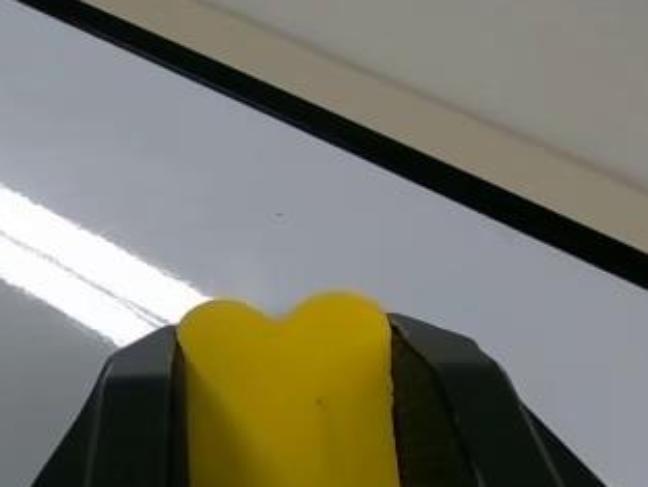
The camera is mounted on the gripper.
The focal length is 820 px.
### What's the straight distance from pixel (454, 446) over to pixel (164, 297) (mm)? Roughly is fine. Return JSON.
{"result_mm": 62}

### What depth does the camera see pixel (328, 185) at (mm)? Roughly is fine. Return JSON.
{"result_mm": 128}

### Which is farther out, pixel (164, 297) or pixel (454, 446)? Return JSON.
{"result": "pixel (164, 297)"}

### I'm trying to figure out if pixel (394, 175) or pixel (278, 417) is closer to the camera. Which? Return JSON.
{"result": "pixel (278, 417)"}

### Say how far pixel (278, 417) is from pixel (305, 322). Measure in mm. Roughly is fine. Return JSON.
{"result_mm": 13}

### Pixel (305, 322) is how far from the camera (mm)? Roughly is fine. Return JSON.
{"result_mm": 100}

